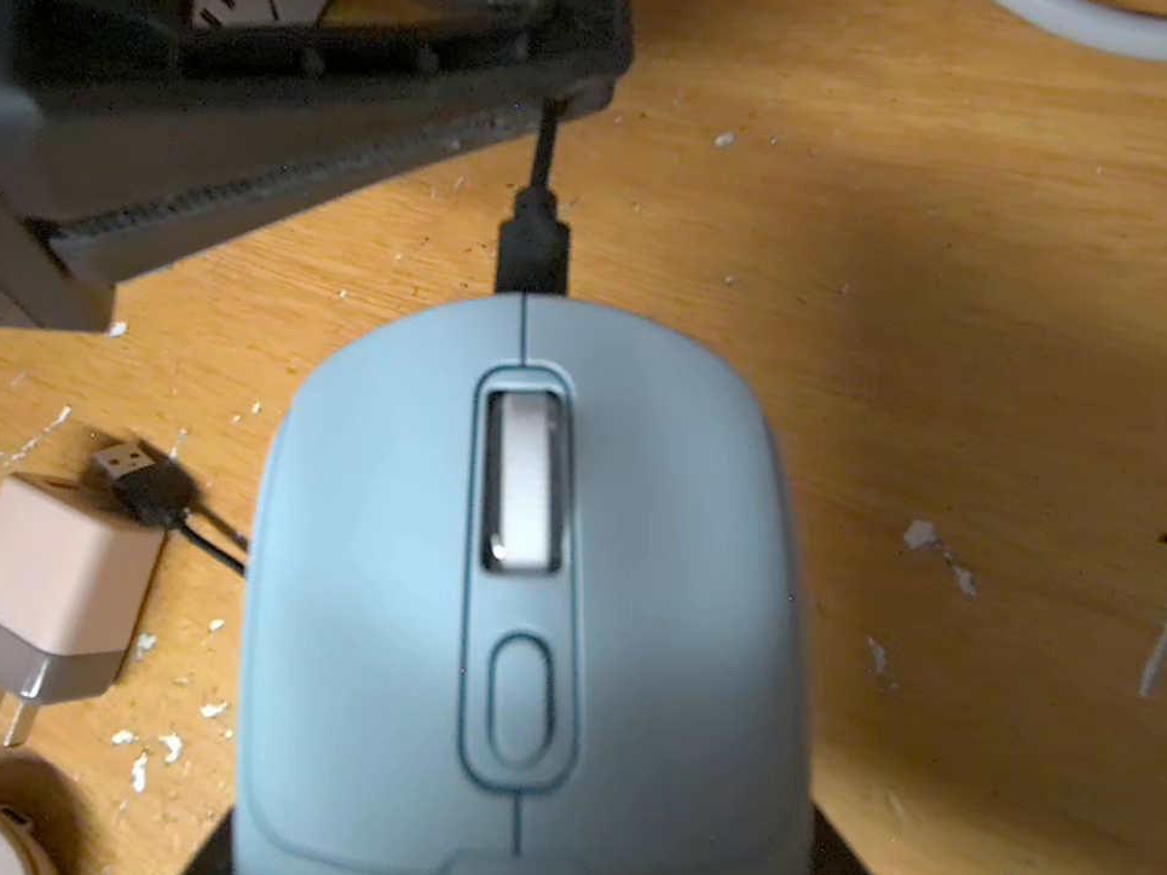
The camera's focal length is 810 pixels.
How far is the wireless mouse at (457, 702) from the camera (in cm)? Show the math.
True size ≈ 4.9 cm
Edge pixels: (240, 705), (804, 699)
Size in the image = √((804 - 240)² + (705 - 699)²) = 564 px
Distance from the camera = focal length × true size / size in the image = 810 × 4.9 / 564 = 7.0 cm
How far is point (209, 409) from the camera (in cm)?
22.6
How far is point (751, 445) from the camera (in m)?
0.08
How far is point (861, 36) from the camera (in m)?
0.18
